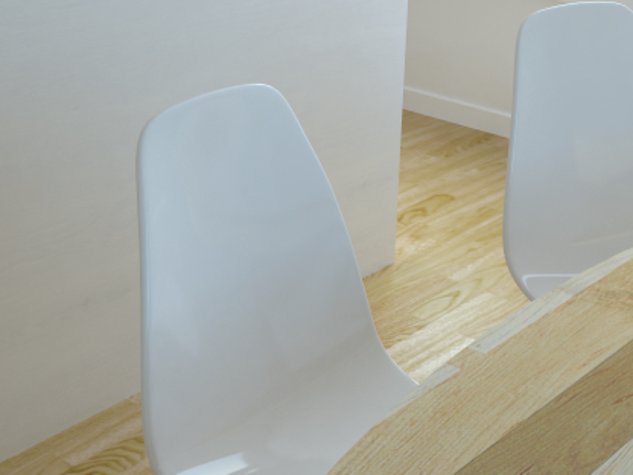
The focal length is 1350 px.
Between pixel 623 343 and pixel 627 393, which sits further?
pixel 623 343

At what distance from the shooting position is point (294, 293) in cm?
185

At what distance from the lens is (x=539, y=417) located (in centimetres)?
136

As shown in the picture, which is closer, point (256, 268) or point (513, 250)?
point (256, 268)

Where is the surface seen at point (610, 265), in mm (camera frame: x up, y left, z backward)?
(-35, -368, -1688)

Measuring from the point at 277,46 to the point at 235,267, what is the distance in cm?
116

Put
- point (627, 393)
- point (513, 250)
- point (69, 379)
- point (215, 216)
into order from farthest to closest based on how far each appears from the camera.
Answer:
1. point (69, 379)
2. point (513, 250)
3. point (215, 216)
4. point (627, 393)

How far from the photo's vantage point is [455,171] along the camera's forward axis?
405cm

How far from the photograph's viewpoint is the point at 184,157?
170 cm

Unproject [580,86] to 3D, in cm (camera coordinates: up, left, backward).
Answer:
(26, -45, -228)

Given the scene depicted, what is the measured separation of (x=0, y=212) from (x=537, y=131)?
3.11 ft

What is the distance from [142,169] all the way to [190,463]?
1.18 feet

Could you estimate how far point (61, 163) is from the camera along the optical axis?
8.17ft

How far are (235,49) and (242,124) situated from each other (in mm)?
1015

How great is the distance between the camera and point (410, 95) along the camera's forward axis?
4554 mm

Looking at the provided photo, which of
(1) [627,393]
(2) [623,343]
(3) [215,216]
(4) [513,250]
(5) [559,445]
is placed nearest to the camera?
(5) [559,445]

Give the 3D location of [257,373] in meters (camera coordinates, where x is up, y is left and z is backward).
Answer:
(-0.17, 0.08, -1.82)

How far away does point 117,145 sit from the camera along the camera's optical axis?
2582 millimetres

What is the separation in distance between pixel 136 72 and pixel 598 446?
148 centimetres

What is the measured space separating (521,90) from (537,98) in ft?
0.16

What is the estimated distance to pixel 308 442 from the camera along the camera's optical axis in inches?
71.6

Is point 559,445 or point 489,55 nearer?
point 559,445

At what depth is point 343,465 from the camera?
4.18 feet
